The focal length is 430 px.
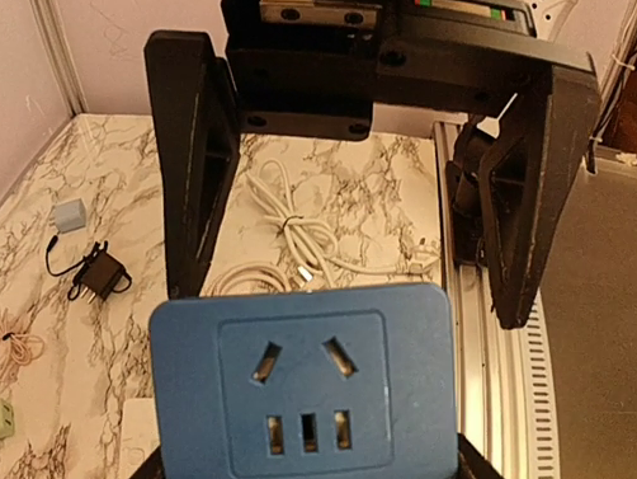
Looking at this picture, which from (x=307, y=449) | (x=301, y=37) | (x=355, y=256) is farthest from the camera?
(x=355, y=256)

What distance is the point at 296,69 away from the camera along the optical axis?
0.460 ft

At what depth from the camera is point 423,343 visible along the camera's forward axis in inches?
3.07

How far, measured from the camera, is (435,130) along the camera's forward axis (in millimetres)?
714

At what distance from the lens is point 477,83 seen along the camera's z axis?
0.414 feet

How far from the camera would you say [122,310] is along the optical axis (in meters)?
0.476

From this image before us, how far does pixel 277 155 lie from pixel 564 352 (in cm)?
49.9

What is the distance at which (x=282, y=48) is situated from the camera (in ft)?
0.431

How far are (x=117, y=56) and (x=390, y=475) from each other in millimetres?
842

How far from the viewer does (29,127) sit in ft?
2.191

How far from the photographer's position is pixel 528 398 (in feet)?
1.339

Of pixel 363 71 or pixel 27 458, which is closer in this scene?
pixel 363 71

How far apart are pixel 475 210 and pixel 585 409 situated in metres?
0.292

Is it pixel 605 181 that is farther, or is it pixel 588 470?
pixel 605 181

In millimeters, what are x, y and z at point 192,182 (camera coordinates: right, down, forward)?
(-35, -16, 114)

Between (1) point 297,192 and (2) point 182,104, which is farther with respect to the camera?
(1) point 297,192

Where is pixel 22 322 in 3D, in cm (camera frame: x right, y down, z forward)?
(-38.2, 10.7, 45.6)

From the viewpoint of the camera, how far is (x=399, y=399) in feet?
0.250

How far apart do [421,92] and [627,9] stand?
0.642 m

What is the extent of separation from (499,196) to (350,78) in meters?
0.070

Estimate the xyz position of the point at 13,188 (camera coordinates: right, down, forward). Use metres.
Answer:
(-0.537, -0.089, 0.621)

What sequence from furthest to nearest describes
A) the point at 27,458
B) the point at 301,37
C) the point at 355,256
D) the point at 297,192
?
the point at 297,192 > the point at 355,256 > the point at 27,458 > the point at 301,37

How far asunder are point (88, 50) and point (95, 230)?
402 mm
